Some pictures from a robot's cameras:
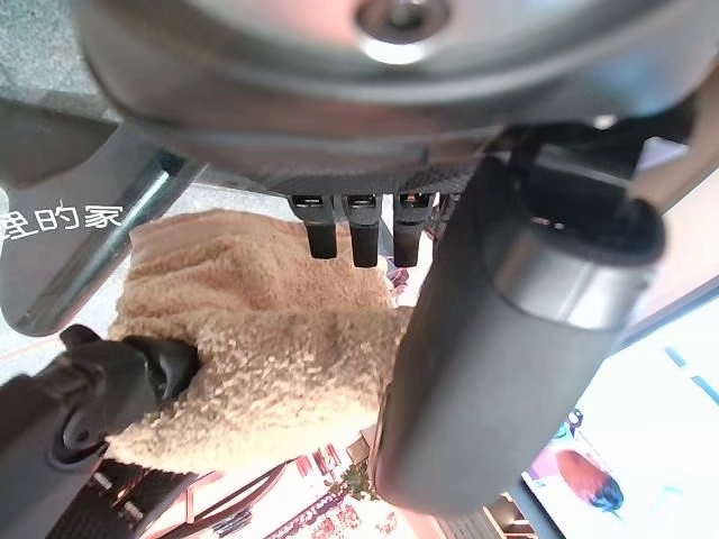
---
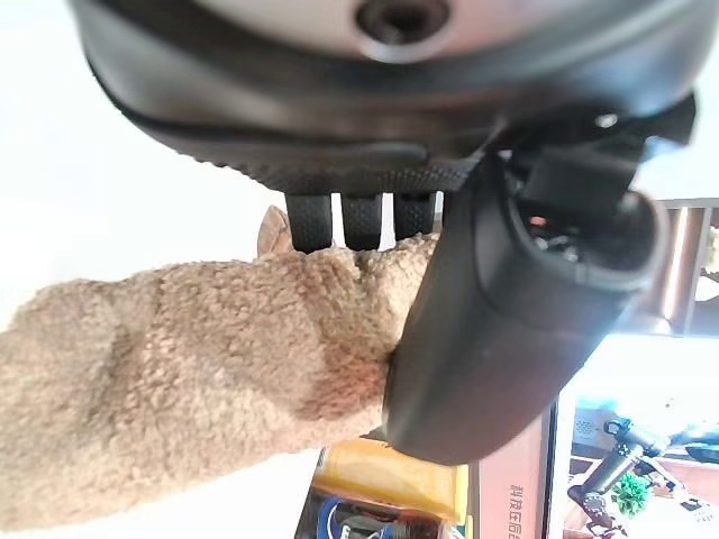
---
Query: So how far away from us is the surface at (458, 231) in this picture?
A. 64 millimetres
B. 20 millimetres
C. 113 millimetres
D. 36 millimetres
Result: A.
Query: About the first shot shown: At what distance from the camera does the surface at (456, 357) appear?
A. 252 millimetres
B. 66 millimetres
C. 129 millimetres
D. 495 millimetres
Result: B.
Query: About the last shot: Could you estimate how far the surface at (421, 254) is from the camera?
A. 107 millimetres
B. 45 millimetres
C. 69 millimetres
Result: A.
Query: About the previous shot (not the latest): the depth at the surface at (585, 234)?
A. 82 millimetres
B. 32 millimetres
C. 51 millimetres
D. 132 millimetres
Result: C.
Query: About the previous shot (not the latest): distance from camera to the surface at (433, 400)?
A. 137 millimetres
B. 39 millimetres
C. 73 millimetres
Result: C.
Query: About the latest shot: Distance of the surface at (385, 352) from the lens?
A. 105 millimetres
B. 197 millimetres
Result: A.
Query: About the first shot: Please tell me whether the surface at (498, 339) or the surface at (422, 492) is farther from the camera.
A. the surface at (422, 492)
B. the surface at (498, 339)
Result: A.
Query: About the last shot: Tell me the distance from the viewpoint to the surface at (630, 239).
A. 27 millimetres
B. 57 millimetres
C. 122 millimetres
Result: B.
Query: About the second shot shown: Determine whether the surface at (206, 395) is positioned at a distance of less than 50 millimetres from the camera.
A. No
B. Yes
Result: A.
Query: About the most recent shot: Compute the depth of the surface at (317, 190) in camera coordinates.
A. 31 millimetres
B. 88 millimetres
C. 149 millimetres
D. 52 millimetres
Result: B.
